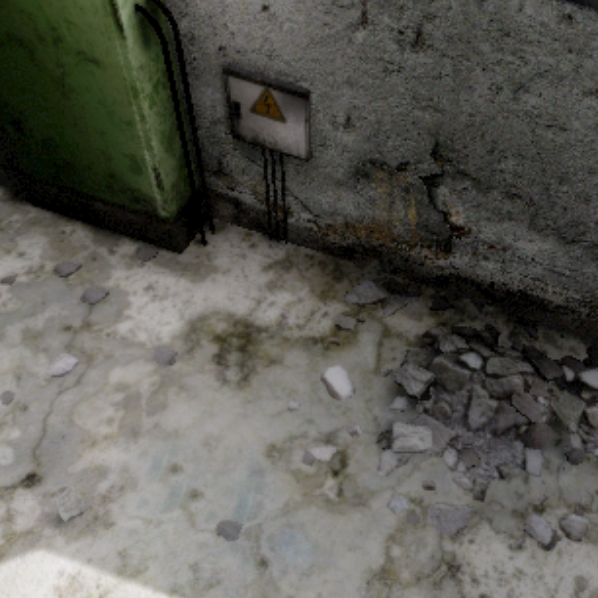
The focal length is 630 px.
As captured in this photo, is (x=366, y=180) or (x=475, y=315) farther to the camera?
(x=475, y=315)

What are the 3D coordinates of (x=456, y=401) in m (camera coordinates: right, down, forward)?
(1.20, 0.78, 4.55)

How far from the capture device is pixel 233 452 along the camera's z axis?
14.8 feet

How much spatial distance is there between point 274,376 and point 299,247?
137 cm

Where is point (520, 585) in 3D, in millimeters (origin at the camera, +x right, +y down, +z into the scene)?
(1457, 1885, 3814)

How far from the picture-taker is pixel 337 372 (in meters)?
4.90

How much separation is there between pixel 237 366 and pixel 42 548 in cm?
170

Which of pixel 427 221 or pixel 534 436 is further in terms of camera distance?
pixel 427 221

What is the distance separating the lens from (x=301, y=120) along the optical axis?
15.2ft

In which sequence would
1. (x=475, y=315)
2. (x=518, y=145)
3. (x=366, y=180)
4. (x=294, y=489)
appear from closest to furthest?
(x=518, y=145) < (x=294, y=489) < (x=366, y=180) < (x=475, y=315)

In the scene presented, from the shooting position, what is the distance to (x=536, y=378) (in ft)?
15.0

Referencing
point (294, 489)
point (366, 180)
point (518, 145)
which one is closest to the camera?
point (518, 145)

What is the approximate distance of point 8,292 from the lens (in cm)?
548

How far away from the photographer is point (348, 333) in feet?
16.9

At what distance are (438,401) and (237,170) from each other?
2503mm

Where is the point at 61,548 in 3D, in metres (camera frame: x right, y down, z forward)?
(-1.42, 1.56, 4.17)

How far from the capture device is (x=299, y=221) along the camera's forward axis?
5.52 m

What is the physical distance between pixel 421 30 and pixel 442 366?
2.36 metres

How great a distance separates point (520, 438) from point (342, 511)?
1427 mm

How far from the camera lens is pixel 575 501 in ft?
13.6

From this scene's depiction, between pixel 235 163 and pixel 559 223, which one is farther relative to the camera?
pixel 235 163

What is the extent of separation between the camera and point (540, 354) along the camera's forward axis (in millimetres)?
4926

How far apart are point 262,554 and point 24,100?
3.67 m
